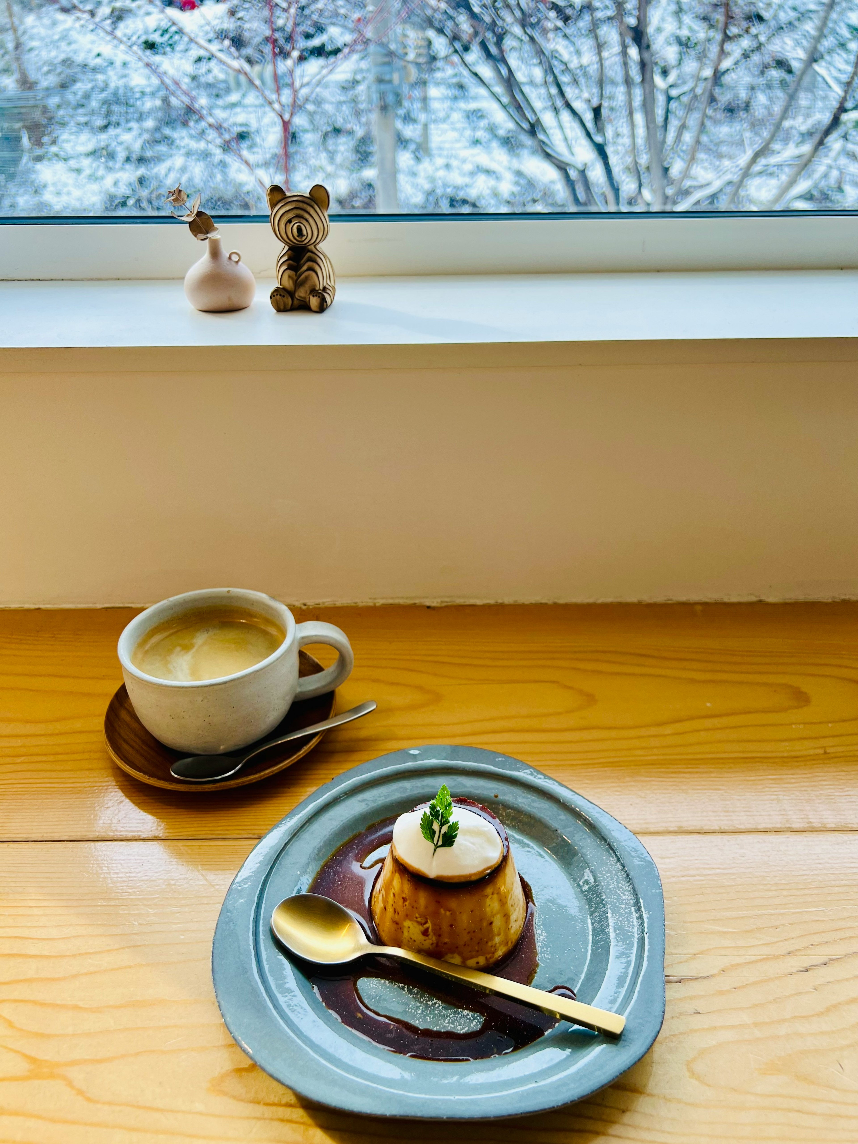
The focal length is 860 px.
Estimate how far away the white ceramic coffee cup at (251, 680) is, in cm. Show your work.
Endpoints: (118, 659), (354, 659)
Actual size ≈ 18.3 cm
Apparent size = 354 − 118 = 236 px
Depth = focal length × actual size / apparent size = 860 × 18.3 / 236 = 66.7 cm
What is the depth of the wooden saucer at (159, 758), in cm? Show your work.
Endpoints: (106, 748), (335, 704)
Actual size ≈ 19.1 cm
Apparent size = √((335 − 106)² + (748 − 704)²) = 233 px
Depth = focal length × actual size / apparent size = 860 × 19.1 / 233 = 70.5 cm
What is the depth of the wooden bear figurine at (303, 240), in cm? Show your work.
Endpoints: (315, 184), (319, 312)
Actual size ≈ 13.3 cm
Apparent size = √((319 − 315)² + (312 − 184)²) = 128 px
Depth = focal length × actual size / apparent size = 860 × 13.3 / 128 = 89.4 cm
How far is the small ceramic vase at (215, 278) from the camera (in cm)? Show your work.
Endpoints: (219, 235), (219, 311)
Actual size ≈ 7.9 cm
Apparent size = 311 − 235 = 76 px
Depth = focal length × actual size / apparent size = 860 × 7.9 / 76 = 89.4 cm
